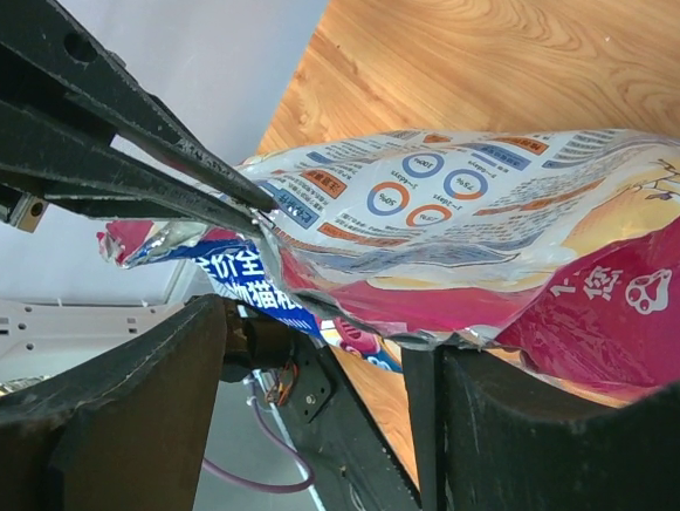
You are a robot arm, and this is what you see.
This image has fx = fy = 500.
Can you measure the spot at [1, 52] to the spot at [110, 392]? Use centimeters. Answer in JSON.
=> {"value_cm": 11.3}
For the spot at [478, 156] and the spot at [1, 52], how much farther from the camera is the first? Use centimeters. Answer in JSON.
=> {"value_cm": 16.1}
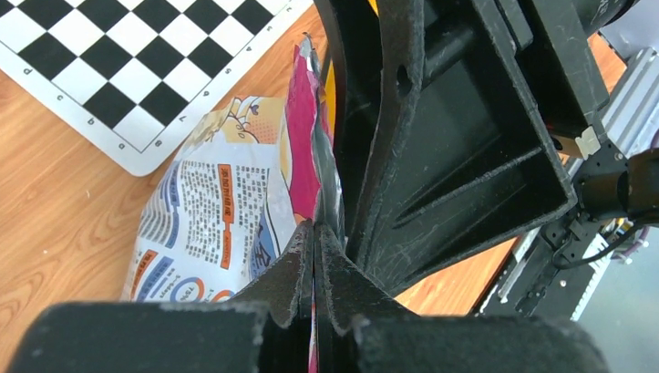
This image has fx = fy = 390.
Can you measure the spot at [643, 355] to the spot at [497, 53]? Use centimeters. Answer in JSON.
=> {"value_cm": 67.6}
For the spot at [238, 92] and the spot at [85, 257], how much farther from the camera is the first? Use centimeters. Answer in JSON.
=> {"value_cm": 6.8}
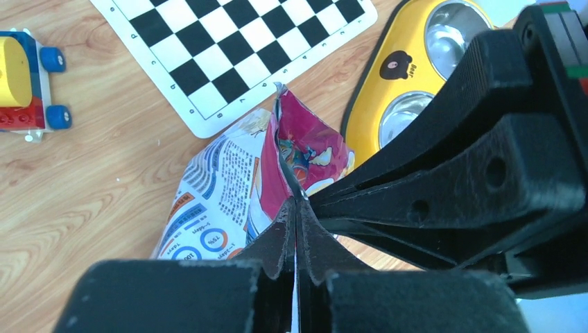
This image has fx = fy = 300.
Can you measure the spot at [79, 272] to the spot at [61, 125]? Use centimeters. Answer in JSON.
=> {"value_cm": 16.9}
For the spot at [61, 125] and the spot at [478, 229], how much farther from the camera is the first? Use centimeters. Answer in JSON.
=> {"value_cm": 22.7}
